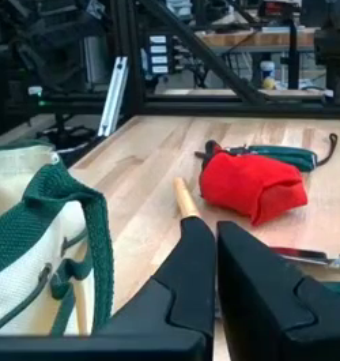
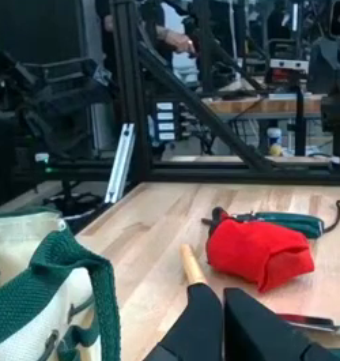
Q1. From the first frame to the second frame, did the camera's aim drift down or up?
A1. up

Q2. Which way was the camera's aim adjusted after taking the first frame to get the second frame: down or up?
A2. up

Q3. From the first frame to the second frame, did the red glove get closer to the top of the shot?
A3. no

